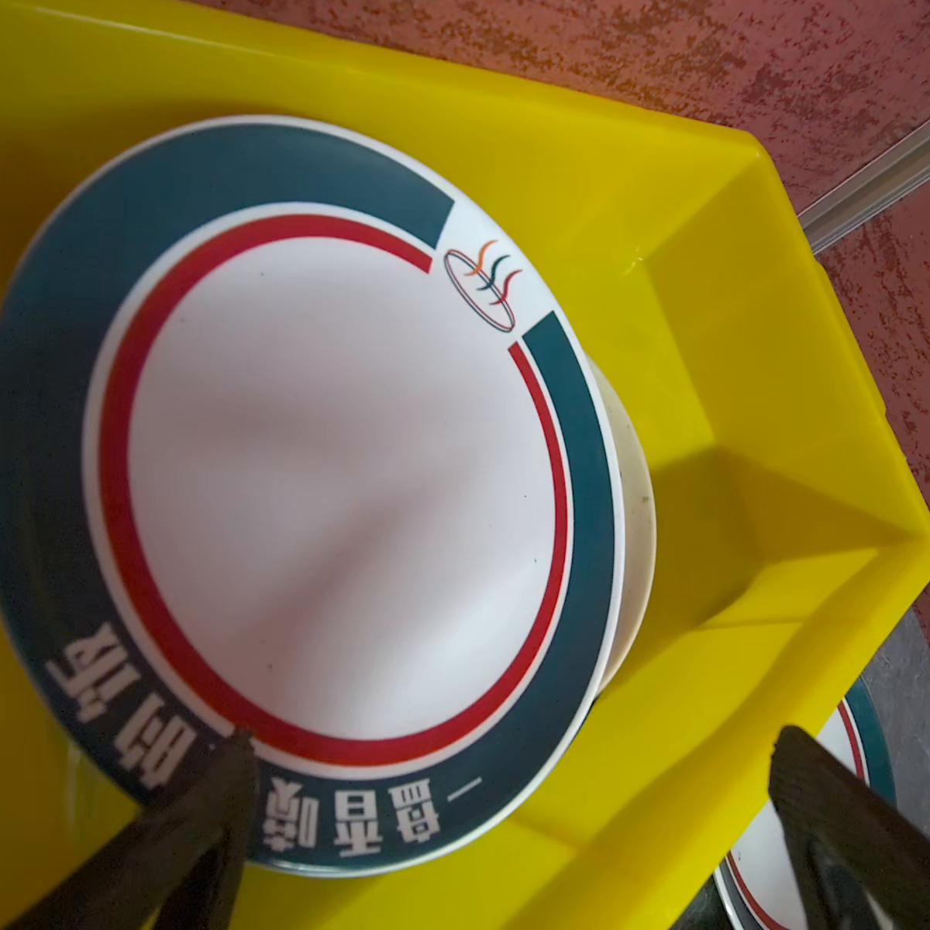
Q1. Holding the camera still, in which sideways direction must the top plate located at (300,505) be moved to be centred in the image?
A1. right

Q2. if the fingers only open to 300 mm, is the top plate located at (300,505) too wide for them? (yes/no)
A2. no

